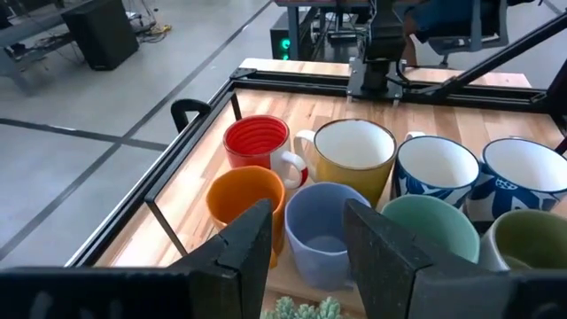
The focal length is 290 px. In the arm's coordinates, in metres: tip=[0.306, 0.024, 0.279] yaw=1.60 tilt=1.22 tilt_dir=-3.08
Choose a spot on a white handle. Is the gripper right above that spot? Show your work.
White handle: pixel (306, 134)
Spot straight below the gripper: below the picture
Error right in the picture ≈ 0.004 m
Error up in the picture ≈ 0.239 m
Picture right, in the arm's axes = (cos(yaw), sin(yaw)) = (cos(1.60), sin(1.60)) = (-0.029, 1.000)
Picture up, in the arm's axes = (-sin(yaw), cos(yaw)) = (-1.000, -0.029)
Move = error right * picture right + error up * picture up = 0.004 * (-0.029, 1.000) + 0.239 * (-1.000, -0.029) = (-0.239, -0.003) m
Target = tip + move = (0.306, 0.024) + (-0.239, -0.003) = (0.067, 0.021) m
Length of the move = sqrt((-0.239)^2 + (-0.003)^2) = 0.239 m
Lined up (within 0.02 m)? 0.239 >= 0.02, so no
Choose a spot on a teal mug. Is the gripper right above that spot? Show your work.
Teal mug: pixel (430, 217)
Spot straight below the gripper: below the picture
Error right in the picture ≈ 0.125 m
Error up in the picture ≈ 0.117 m
Picture right, in the arm's axes = (cos(yaw), sin(yaw)) = (cos(1.60), sin(1.60)) = (-0.029, 1.000)
Picture up, in the arm's axes = (-sin(yaw), cos(yaw)) = (-1.000, -0.029)
Move = error right * picture right + error up * picture up = 0.125 * (-0.029, 1.000) + 0.117 * (-1.000, -0.029) = (-0.121, 0.122) m
Target = tip + move = (0.306, 0.024) + (-0.121, 0.122) = (0.185, 0.146) m
Length of the move = sqrt((-0.121)^2 + 0.122^2) = 0.172 m
Lined up (within 0.02 m)? 0.172 >= 0.02, so no
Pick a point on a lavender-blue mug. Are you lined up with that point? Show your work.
Lavender-blue mug: pixel (315, 205)
Spot straight below the gripper: below the picture
Error right in the picture ≈ 0.009 m
Error up in the picture ≈ 0.144 m
Picture right, in the arm's axes = (cos(yaw), sin(yaw)) = (cos(1.60), sin(1.60)) = (-0.029, 1.000)
Picture up, in the arm's axes = (-sin(yaw), cos(yaw)) = (-1.000, -0.029)
Move = error right * picture right + error up * picture up = 0.009 * (-0.029, 1.000) + 0.144 * (-1.000, -0.029) = (-0.144, 0.005) m
Target = tip + move = (0.306, 0.024) + (-0.144, 0.005) = (0.162, 0.029) m
Length of the move = sqrt((-0.144)^2 + 0.005^2) = 0.144 m
Lined up (within 0.02 m)? 0.144 >= 0.02, so no
